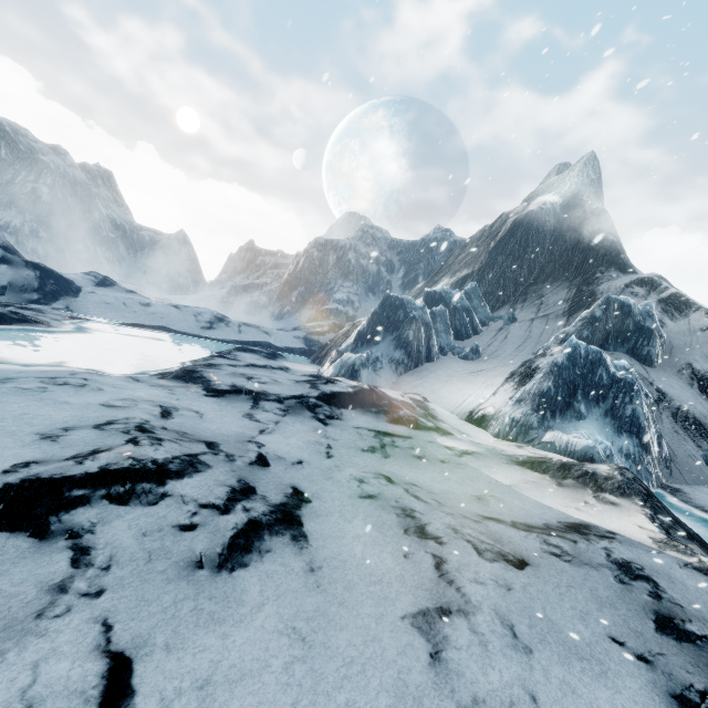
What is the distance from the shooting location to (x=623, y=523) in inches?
335

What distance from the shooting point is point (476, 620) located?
464 centimetres

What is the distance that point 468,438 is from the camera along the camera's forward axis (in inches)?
584

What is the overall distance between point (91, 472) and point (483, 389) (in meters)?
20.6

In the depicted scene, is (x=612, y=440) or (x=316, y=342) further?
(x=316, y=342)

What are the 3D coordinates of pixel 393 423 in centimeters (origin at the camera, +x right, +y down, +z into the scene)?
(150, 264, 1354)

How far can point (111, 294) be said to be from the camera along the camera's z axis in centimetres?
3922

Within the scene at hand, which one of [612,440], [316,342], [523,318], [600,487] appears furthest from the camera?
[316,342]

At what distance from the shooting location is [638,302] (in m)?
30.1

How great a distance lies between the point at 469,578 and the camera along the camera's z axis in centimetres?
547

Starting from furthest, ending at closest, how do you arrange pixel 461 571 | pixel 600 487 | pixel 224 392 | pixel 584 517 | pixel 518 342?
pixel 518 342, pixel 224 392, pixel 600 487, pixel 584 517, pixel 461 571

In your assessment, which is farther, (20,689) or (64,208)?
(64,208)

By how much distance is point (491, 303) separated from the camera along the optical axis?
3809 cm

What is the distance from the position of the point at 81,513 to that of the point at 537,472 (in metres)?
11.7

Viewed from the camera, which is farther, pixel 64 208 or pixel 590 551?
pixel 64 208

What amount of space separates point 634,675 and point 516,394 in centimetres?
1622

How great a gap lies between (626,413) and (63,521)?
824 inches

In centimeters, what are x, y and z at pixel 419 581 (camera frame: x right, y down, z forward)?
(98, 340, 529)

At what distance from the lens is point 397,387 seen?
23.5m

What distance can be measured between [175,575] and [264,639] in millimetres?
1324

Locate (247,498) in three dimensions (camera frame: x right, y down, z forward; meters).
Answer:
(-1.85, 2.51, 6.15)

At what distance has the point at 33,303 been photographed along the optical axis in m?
32.1

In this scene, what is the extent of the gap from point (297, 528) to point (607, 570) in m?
5.47
